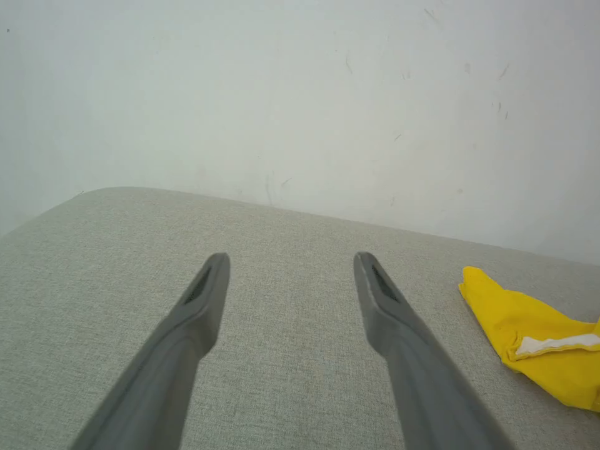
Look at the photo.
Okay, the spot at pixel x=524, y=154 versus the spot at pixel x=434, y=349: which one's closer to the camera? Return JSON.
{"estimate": "spot at pixel x=434, y=349"}
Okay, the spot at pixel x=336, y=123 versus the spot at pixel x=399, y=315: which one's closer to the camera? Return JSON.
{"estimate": "spot at pixel x=399, y=315"}
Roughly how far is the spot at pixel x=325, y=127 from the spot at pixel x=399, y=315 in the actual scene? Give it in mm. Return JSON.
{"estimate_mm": 542}
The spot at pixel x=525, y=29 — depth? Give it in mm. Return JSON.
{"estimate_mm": 467}
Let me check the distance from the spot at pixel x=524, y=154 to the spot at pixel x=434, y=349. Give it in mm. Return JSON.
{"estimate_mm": 651}
